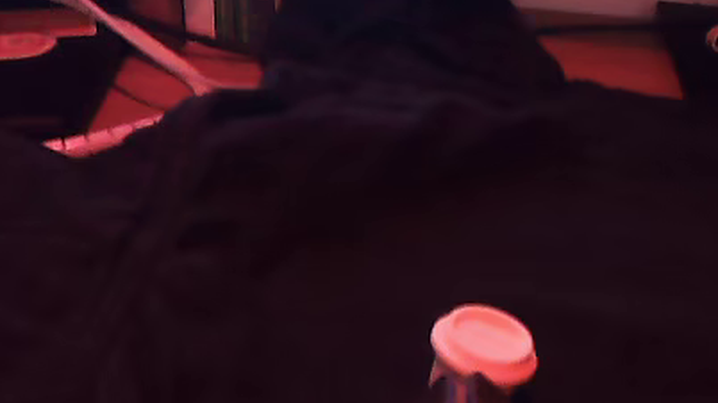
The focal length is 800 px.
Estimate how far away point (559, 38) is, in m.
0.599
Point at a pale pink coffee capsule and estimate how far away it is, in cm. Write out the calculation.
Pixel: (484, 345)
Edges: (432, 327), (537, 359)
Span in the image = √((537 - 432)² + (359 - 327)²) = 110 px
Actual span ≈ 3.6 cm
Depth = focal length × actual span / span in the image = 800 × 3.6 / 110 = 26.2 cm
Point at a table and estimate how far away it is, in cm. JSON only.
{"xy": [708, 320], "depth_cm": 34.7}
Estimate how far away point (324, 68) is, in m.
0.439
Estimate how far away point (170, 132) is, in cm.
34.2
